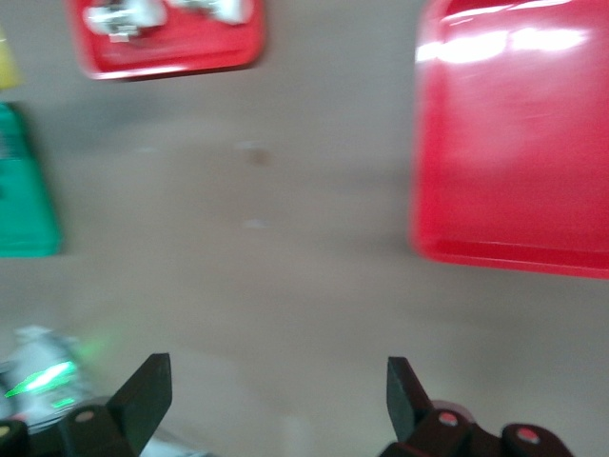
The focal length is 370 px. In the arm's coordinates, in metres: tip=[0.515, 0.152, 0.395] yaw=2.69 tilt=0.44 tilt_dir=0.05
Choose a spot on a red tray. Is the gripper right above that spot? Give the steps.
Red tray: pixel (512, 190)
Going straight down, the gripper lands at: (404, 187)
Offset right in the picture ≈ 0.135 m
Offset up in the picture ≈ 0.004 m
Picture right, in the arm's axes = (cos(yaw), sin(yaw)) = (cos(2.69), sin(2.69)) = (-0.900, 0.436)
Picture up, in the arm's axes = (-sin(yaw), cos(yaw)) = (-0.436, -0.900)
Move = offset right × picture right + offset up × picture up = 0.135 × (-0.900, 0.436) + 0.004 × (-0.436, -0.900) = (-0.123, 0.055) m
Goal = tip + move = (0.515, 0.152) + (-0.123, 0.055) = (0.392, 0.207) m
Length of the move = √((-0.123)² + 0.055²) = 0.135 m
Lined up (within 0.02 m)? 0.135 ≥ 0.02, so no
